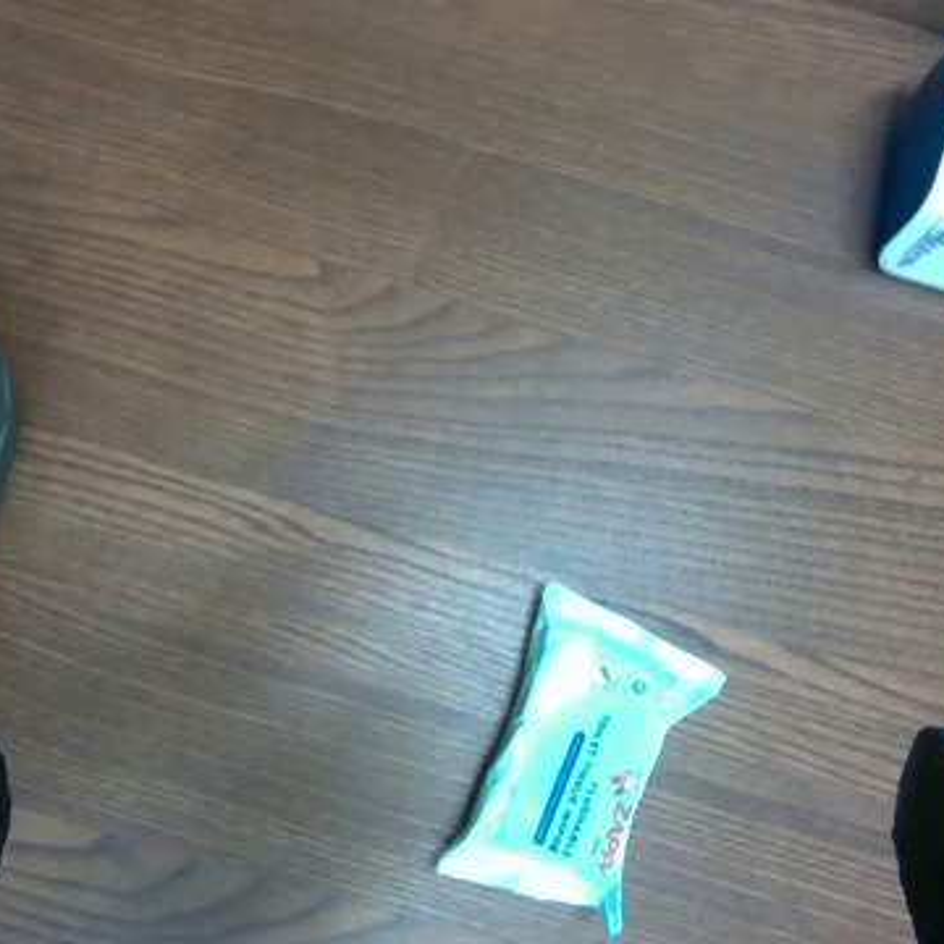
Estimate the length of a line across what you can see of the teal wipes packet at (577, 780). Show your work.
Actual size ≈ 12.3 cm
Endpoints: (533, 895), (638, 626)
Size in the image = sqrt((638 - 533)^2 + (895 - 626)^2) = 289 px
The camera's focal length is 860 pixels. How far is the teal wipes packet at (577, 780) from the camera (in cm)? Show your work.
Distance from the camera = focal length * actual size / size in the image = 860 * 12.3 / 289 = 36.6 cm
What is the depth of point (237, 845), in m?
0.370
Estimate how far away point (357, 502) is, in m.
0.406
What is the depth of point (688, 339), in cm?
43.9
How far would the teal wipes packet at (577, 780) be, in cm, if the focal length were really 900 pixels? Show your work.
Distance from the camera = focal length * actual size / size in the image = 900 * 12.3 / 289 = 38.3 cm
